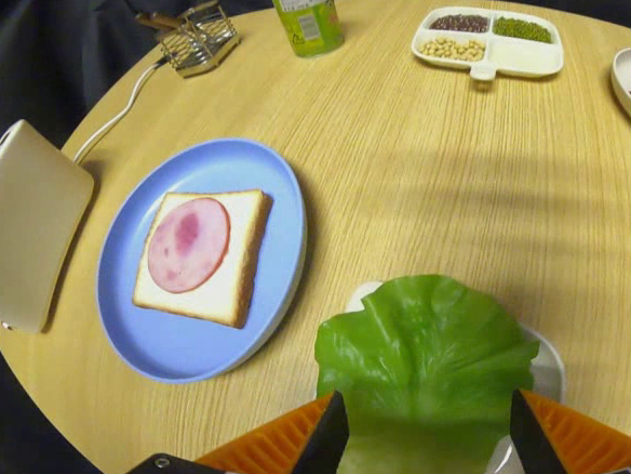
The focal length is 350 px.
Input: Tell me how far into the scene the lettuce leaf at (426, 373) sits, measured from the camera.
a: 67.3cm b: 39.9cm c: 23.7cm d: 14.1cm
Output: d
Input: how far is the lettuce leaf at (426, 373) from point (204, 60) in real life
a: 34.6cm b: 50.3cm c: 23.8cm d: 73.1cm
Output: b
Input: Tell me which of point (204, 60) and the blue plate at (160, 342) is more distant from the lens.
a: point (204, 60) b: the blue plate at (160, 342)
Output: a
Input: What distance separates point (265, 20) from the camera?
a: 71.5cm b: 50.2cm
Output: b
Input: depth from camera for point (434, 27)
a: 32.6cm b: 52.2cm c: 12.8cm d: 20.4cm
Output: a
